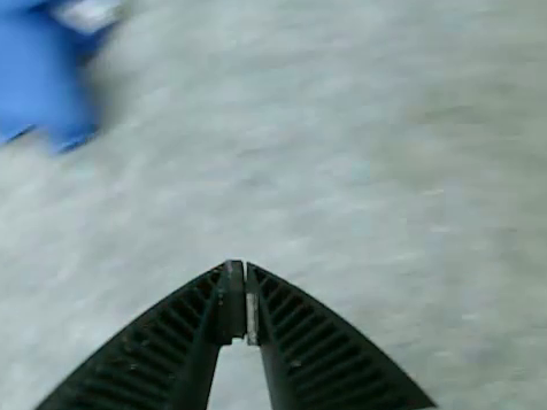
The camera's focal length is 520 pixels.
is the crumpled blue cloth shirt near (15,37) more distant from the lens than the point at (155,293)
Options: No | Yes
No
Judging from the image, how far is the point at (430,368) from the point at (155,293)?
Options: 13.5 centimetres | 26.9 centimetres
13.5 centimetres
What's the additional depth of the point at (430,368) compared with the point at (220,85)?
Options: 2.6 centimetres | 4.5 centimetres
4.5 centimetres
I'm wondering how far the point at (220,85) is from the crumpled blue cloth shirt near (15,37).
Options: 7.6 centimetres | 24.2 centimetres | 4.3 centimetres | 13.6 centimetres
7.6 centimetres
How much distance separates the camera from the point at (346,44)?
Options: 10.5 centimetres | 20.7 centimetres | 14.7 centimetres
20.7 centimetres
